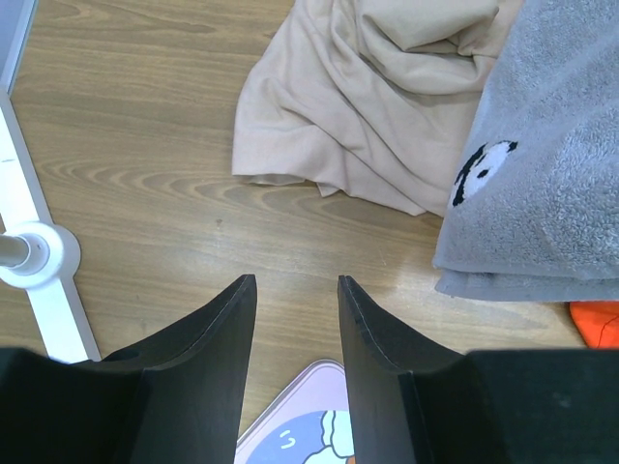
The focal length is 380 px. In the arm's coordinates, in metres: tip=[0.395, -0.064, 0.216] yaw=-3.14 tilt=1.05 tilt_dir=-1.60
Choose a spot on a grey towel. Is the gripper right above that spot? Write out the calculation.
Grey towel: at (529, 232)
Where the gripper would land: (293, 295)
Offset right in the picture ≈ 0.091 m
Offset up in the picture ≈ 0.020 m
Picture right, in the arm's axes = (cos(yaw), sin(yaw)) = (cos(-3.14), sin(-3.14)) = (-1.000, -0.002)
Picture up, in the arm's axes = (-sin(yaw), cos(yaw)) = (0.002, -1.000)
Move = offset right × picture right + offset up × picture up = 0.091 × (-1.000, -0.002) + 0.020 × (0.002, -1.000) = (-0.091, -0.020) m
Goal = tip + move = (0.395, -0.064) + (-0.091, -0.020) = (0.304, -0.084) m
Length of the move = √((-0.091)² + (-0.020)²) = 0.093 m
Lined up (within 0.02 m)? 0.093 ≥ 0.02, so no
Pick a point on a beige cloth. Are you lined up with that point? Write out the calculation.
Beige cloth: at (360, 99)
Where the gripper would land: (293, 295)
Offset right in the picture ≈ 0.059 m
Offset up in the picture ≈ 0.174 m
Picture right, in the arm's axes = (cos(yaw), sin(yaw)) = (cos(-3.14), sin(-3.14)) = (-1.000, -0.002)
Picture up, in the arm's axes = (-sin(yaw), cos(yaw)) = (0.002, -1.000)
Move = offset right × picture right + offset up × picture up = 0.059 × (-1.000, -0.002) + 0.174 × (0.002, -1.000) = (-0.059, -0.174) m
Goal = tip + move = (0.395, -0.064) + (-0.059, -0.174) = (0.336, -0.238) m
Length of the move = √((-0.059)² + (-0.174)²) = 0.184 m
Lined up (within 0.02 m)? 0.184 ≥ 0.02, so no
